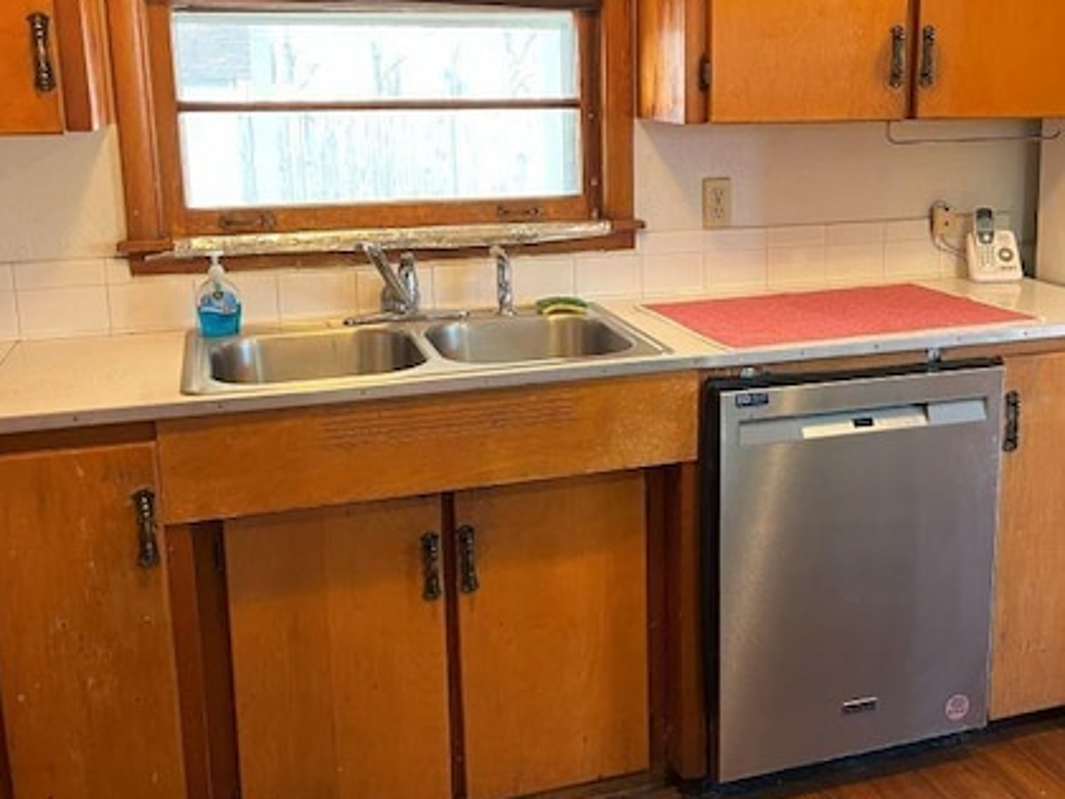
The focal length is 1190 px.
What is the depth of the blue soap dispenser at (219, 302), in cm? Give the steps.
Endpoints: (217, 254), (217, 339)
True size ≈ 16.2 cm
Size in pixels = 339 - 254 = 85 px
Depth = focal length × true size / size in pixels = 1190 × 16.2 / 85 = 226.8 cm
